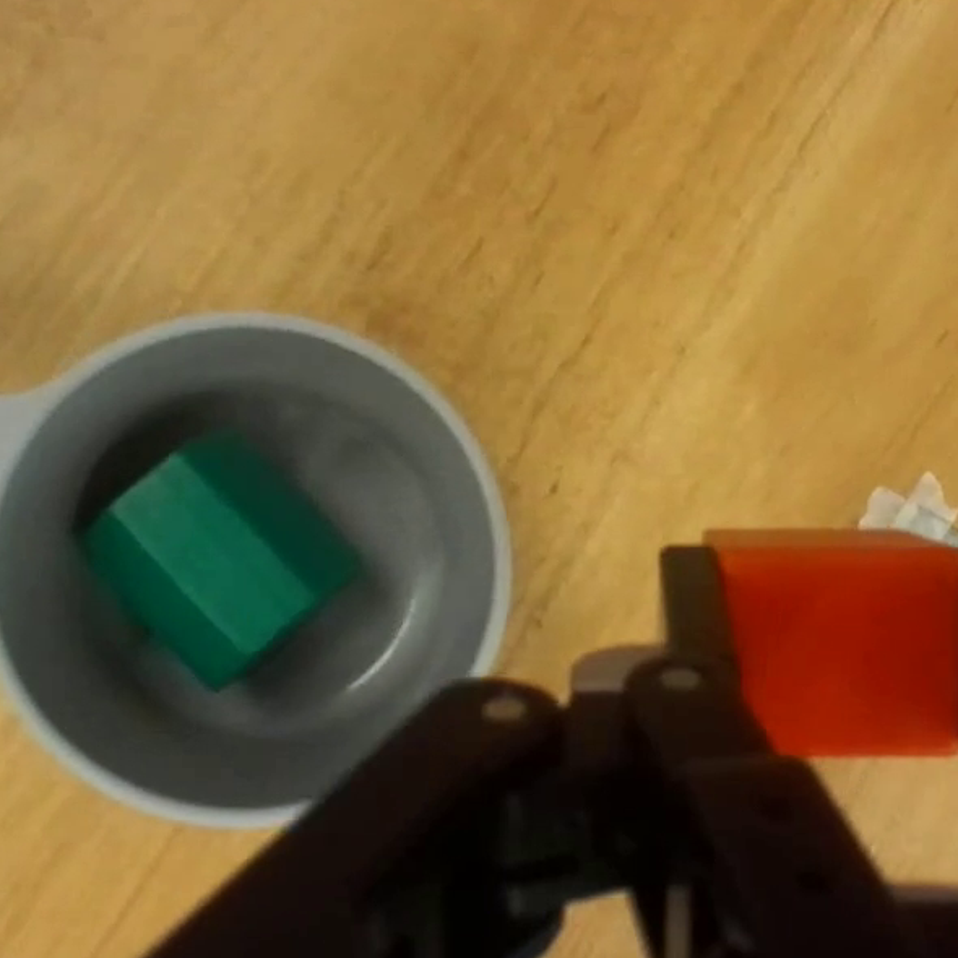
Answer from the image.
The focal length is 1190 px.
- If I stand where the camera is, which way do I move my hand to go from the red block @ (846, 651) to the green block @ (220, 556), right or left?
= left
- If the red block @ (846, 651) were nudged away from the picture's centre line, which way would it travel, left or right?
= right
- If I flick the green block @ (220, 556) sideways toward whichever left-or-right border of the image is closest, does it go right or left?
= left
